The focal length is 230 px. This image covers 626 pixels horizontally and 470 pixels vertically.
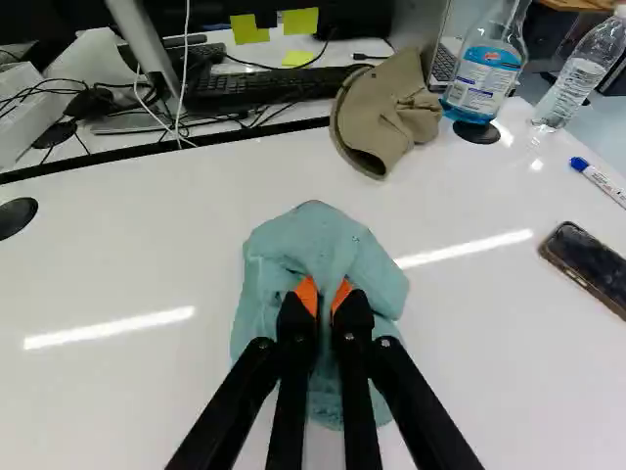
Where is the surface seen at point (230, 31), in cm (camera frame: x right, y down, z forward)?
(-29.7, -68.8, 74.2)

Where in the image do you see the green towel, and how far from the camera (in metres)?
[343,240], 0.157 metres

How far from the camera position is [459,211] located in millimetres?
349

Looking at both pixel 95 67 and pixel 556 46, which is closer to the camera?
pixel 95 67

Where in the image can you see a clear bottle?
(580, 82)

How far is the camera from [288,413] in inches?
3.57

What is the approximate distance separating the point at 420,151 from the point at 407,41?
35.3cm

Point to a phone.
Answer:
(594, 265)

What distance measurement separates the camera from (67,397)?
0.711ft

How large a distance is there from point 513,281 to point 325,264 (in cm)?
27.5

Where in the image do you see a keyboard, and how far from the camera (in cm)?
(269,88), 47.7 cm

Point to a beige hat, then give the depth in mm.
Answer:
[384,110], 445 mm

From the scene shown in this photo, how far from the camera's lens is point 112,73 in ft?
1.61

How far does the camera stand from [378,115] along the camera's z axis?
0.45 metres

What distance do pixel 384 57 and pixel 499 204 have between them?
52.9 centimetres

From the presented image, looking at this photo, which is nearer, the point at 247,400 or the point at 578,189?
the point at 247,400

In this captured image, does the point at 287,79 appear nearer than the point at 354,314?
No

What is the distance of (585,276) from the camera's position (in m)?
0.28

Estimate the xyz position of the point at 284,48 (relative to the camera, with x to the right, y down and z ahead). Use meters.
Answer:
(-0.109, -0.566, 0.668)

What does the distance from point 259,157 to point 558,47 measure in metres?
3.23

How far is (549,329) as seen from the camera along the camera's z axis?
25.5cm

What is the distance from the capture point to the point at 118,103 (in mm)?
496
